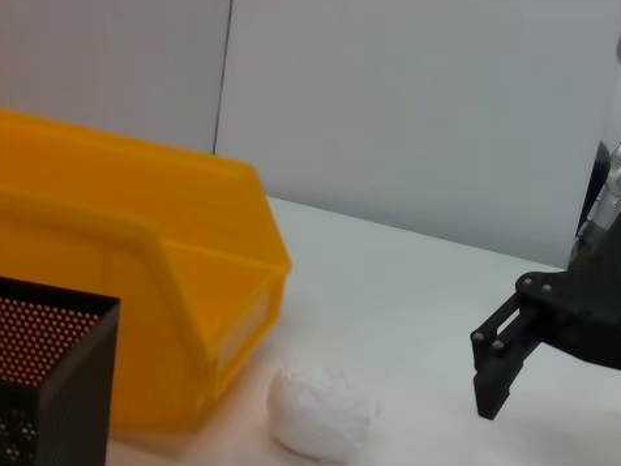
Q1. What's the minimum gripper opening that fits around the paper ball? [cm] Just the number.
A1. 5.7

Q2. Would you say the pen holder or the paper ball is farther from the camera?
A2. paper ball

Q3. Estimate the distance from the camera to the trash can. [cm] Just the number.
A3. 38.5

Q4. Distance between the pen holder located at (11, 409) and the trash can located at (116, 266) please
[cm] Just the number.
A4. 14.0

